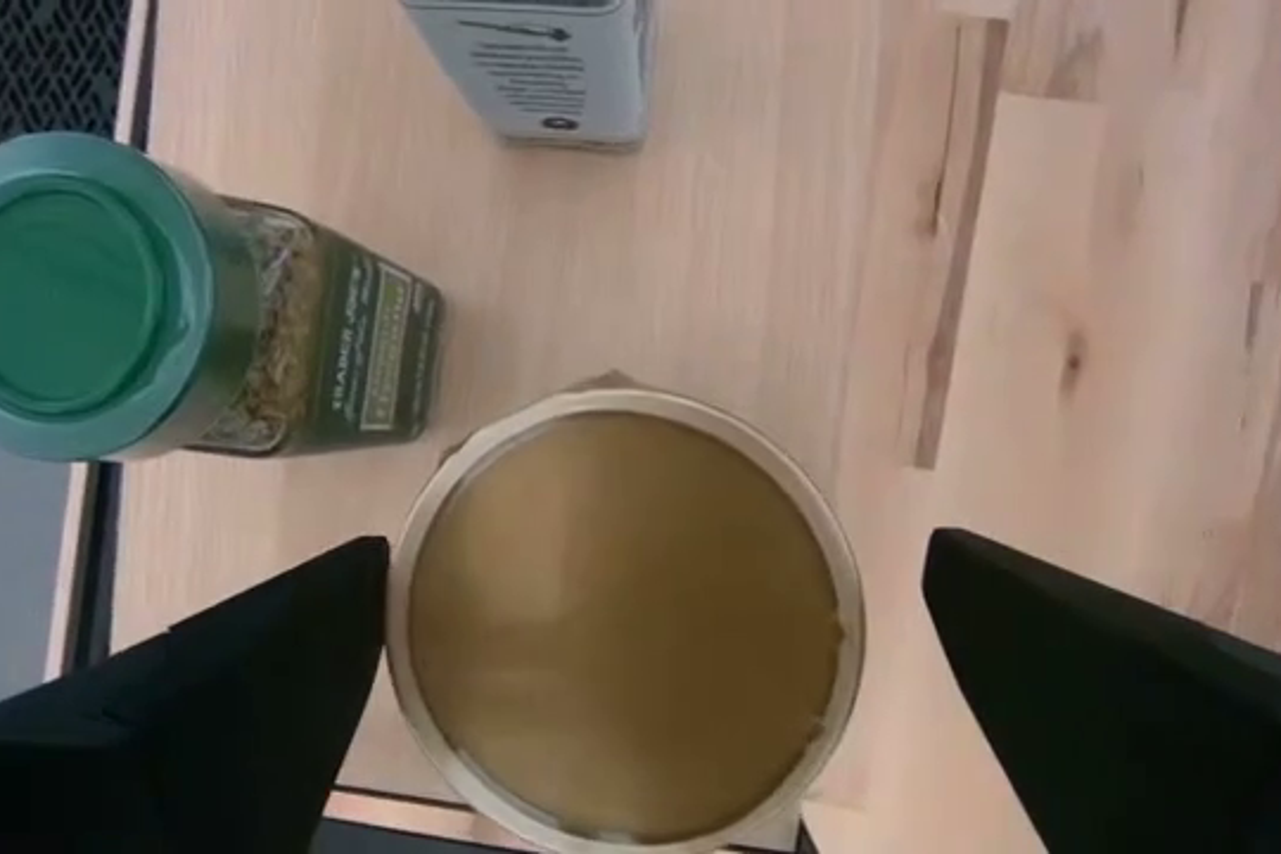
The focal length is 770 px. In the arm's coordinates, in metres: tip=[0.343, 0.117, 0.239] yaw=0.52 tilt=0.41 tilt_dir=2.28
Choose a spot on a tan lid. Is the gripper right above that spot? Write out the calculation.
Tan lid: pixel (627, 622)
Spot straight below the gripper: (672, 569)
Offset right in the picture: about -0.006 m
Offset up in the picture: about -0.006 m
Picture right, in the arm's axes = (cos(yaw), sin(yaw)) = (cos(0.52), sin(0.52)) = (0.868, 0.497)
Picture up, in the arm's axes = (-sin(yaw), cos(yaw)) = (-0.497, 0.868)
Move = offset right * picture right + offset up * picture up = -0.006 * (0.868, 0.497) + (-0.006) * (-0.497, 0.868) = (-0.002, -0.008) m
Target = tip + move = (0.343, 0.117) + (-0.002, -0.008) = (0.341, 0.109) m
Distance to move = sqrt((-0.002)^2 + (-0.008)^2) = 0.008 m
Lined up (within 0.02 m)? 0.008 < 0.02, so yes
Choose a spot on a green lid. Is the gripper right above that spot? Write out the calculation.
Green lid: pixel (62, 290)
Spot straight below the gripper: (672, 569)
Offset right in the picture: about -0.081 m
Offset up in the picture: about 0.038 m
Picture right, in the arm's axes = (cos(yaw), sin(yaw)) = (cos(0.52), sin(0.52)) = (0.868, 0.497)
Picture up, in the arm's axes = (-sin(yaw), cos(yaw)) = (-0.497, 0.868)
Move = offset right * picture right + offset up * picture up = -0.081 * (0.868, 0.497) + 0.038 * (-0.497, 0.868) = (-0.089, -0.007) m
Target = tip + move = (0.343, 0.117) + (-0.089, -0.007) = (0.254, 0.110) m
Distance to move = sqrt((-0.089)^2 + (-0.007)^2) = 0.089 m
Lined up (within 0.02 m)? 0.089 >= 0.02, so no
